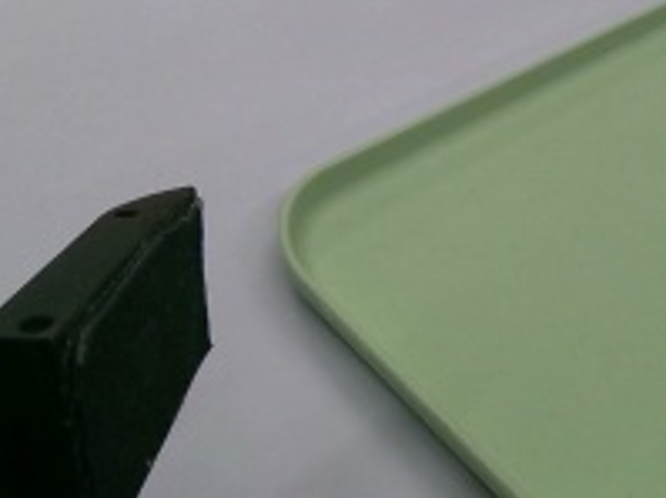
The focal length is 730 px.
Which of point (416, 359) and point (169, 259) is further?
point (416, 359)

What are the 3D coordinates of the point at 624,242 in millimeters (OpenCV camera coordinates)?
(98, -2, 235)

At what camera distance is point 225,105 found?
0.909ft

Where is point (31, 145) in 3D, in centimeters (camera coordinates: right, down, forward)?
(-10.2, -3.6, 25.8)

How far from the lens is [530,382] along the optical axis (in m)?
0.198

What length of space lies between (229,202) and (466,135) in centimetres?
9.1

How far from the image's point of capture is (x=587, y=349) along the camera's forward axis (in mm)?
206

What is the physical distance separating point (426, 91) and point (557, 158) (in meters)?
0.061

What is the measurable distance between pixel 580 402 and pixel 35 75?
22.8 cm

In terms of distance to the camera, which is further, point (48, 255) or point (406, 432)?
point (48, 255)

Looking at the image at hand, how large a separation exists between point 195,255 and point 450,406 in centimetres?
11.4

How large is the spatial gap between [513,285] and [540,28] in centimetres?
16.2

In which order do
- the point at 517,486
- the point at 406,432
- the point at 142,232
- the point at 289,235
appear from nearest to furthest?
the point at 142,232 < the point at 517,486 < the point at 406,432 < the point at 289,235

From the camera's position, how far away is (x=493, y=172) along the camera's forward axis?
0.255 m

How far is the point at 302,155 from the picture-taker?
0.260 meters

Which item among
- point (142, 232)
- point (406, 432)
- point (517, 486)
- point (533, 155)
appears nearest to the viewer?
point (142, 232)

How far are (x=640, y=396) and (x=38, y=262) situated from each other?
17.8cm

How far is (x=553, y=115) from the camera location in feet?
0.915

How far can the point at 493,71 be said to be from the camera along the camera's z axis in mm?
302

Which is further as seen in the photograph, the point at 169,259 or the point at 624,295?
the point at 624,295

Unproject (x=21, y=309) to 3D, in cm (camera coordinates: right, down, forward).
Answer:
(-2.9, 0.6, 7.2)

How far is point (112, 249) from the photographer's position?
83 mm

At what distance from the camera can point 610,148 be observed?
0.878ft
